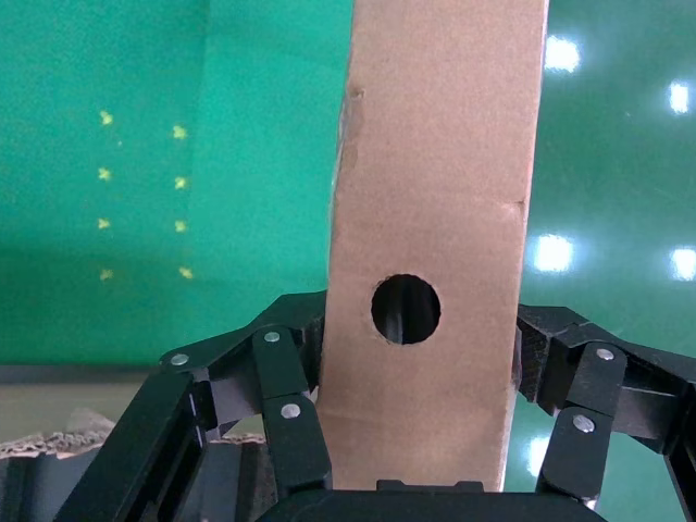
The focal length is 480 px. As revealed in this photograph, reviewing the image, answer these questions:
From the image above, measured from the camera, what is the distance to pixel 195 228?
1.772 feet

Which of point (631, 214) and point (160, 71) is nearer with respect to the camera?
point (160, 71)

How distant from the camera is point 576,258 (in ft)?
2.305

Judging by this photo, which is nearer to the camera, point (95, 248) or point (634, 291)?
point (95, 248)

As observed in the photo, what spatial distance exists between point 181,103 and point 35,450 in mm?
382

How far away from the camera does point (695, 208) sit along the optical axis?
77.6 cm

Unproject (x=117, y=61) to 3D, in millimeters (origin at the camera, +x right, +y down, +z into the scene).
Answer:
(-245, -213, 523)

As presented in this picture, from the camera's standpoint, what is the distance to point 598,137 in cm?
72.7

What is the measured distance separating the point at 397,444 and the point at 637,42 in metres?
0.897

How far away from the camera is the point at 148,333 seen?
51.2 centimetres

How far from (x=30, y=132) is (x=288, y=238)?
0.915 ft

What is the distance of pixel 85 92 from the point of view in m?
0.509

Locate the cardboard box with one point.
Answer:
(430, 218)

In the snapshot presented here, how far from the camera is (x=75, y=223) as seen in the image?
0.499 meters

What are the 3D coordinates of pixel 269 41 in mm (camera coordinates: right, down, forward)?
(-95, -267, 585)

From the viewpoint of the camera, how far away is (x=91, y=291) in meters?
0.498

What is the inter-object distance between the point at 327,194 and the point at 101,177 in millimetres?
248
